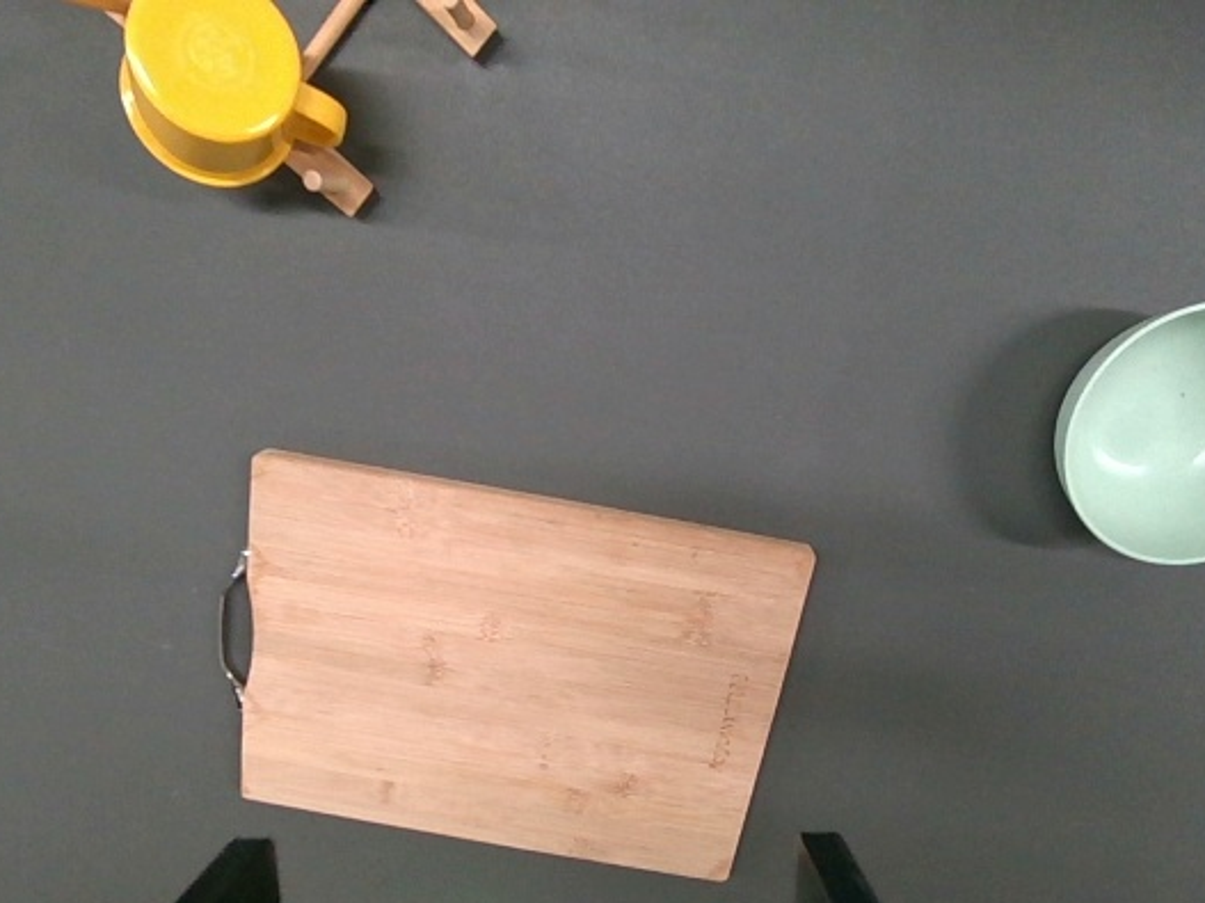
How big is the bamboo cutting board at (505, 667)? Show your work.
Actual span ≈ 33.0 cm
Endpoints: (251, 623), (773, 715)
Span in pixels = √((773 - 251)² + (715 - 623)²) = 530 px
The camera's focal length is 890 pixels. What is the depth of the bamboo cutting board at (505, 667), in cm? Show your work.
Distance from the camera = focal length · actual span / span in pixels = 890 · 33.0 / 530 = 55.4 cm
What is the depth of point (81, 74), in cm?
46.0
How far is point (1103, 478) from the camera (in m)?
0.49
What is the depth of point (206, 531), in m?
0.54
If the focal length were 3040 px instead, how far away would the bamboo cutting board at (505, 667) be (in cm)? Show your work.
Distance from the camera = focal length · actual span / span in pixels = 3040 · 33.0 / 530 = 189.3 cm
